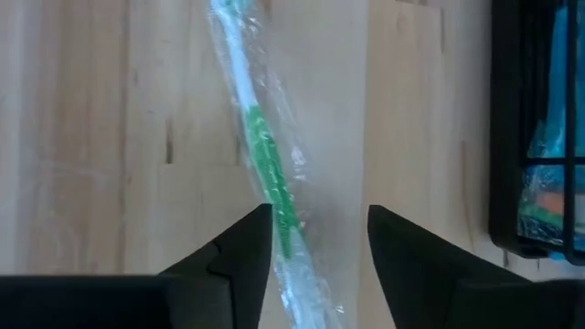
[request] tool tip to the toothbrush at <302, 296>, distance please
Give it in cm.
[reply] 4 centimeters.
